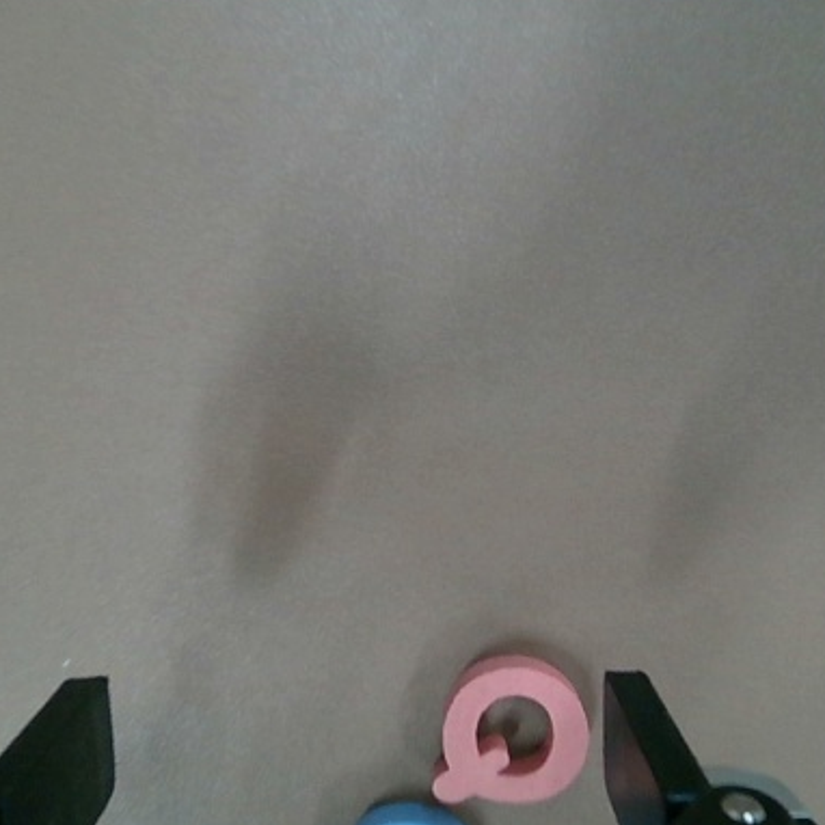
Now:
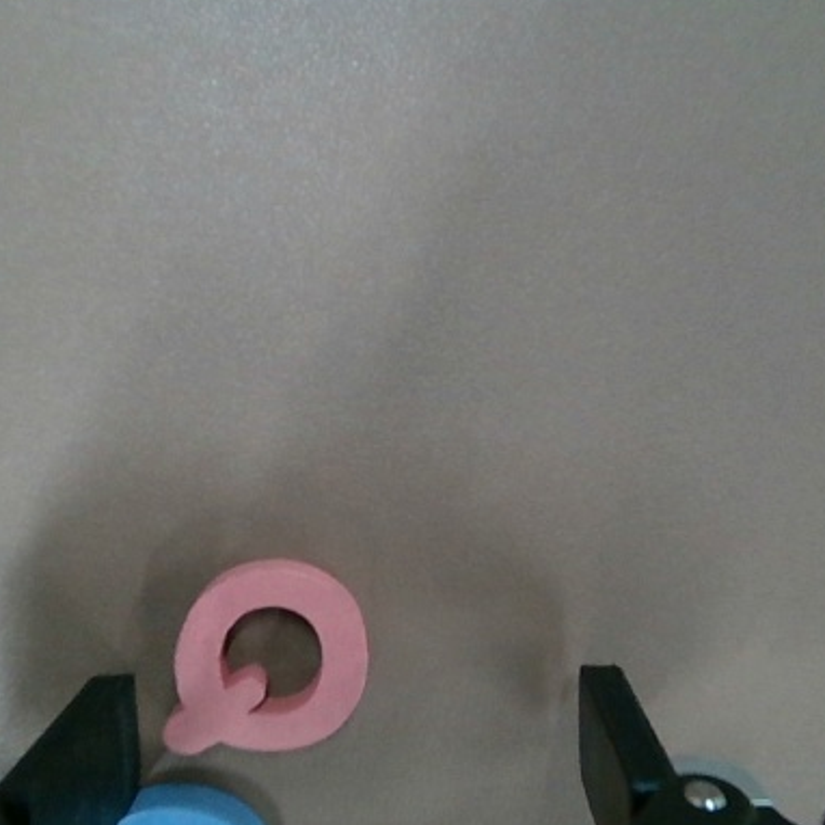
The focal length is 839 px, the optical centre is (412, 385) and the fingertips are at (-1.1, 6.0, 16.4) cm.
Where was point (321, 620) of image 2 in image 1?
[553, 707]
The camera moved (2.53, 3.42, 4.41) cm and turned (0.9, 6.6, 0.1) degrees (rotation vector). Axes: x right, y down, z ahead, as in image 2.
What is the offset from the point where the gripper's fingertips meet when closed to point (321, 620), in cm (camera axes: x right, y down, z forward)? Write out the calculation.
In image 1: (553, 707)
Lens distortion: small
Without the rotation = (553, 707) rotated by (-0.9, -6.6, -0.1) degrees = (456, 718)
Parallax in x = 456 - 321 = 135 px
Pixels from centre = 456 - 412 = 44 px
Depth = (focal length × move right - pixels from centre × move ahead) / parallax = (839 × 2.53 - 44 × 4.41) / 135 = (2122.67 - 194.04) / 135 = 1928.63 / 135 = 14.3 cm
Right of the camera = (x - centre x) × depth / focal length = (321 - 412) × 14.3 / 839 = -1.6 cm
Down from the camera = (y - centre y) × depth / focal length = (620 - 385) × 14.3 / 839 = 4.0 cm
From the fingertips = (right, down, depth) - fingertips = (-1.6, 4.0, 14.3) - (-1.1, 6.0, 16.4) = (-0.5, -2.0, -2.1) cm
Would closing now pinch that exact spot? no
